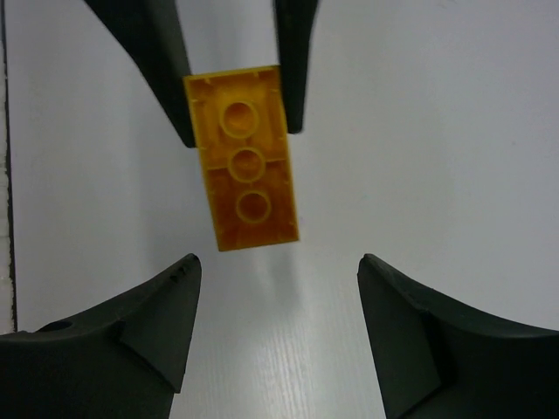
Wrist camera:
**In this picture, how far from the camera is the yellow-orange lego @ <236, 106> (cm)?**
12.5

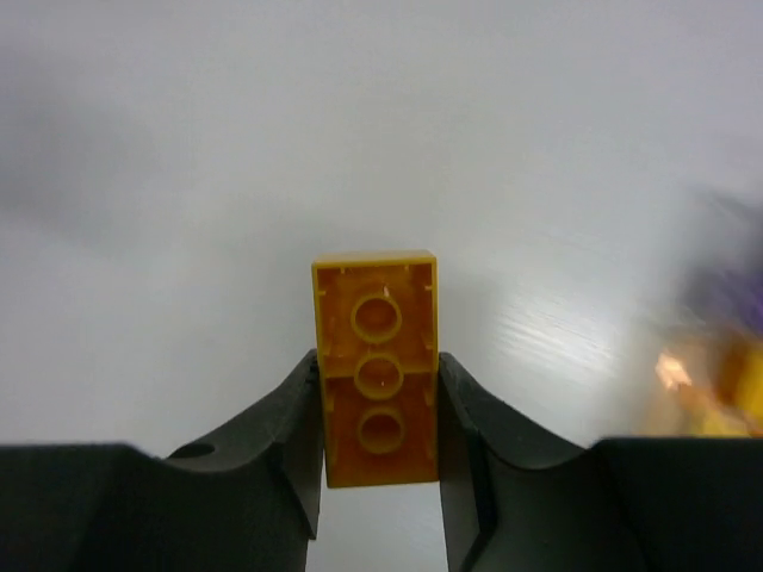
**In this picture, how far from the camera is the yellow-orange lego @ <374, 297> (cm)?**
12.5

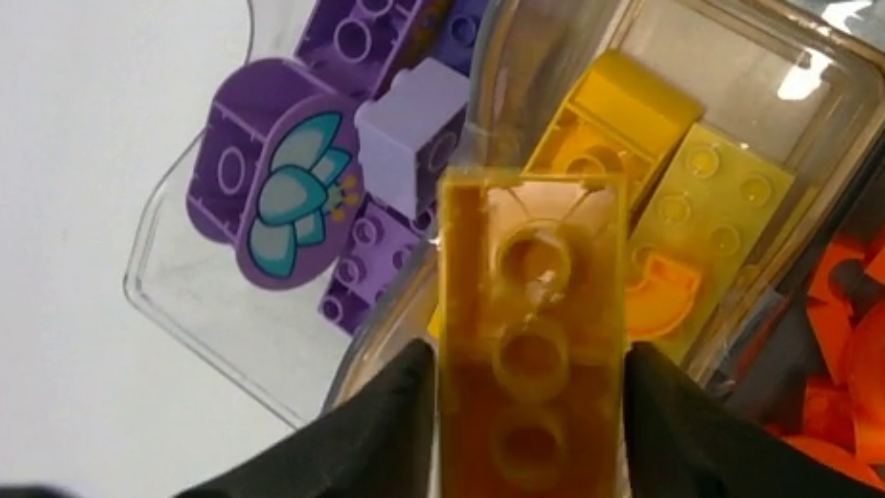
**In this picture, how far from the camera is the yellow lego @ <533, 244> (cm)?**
13.1

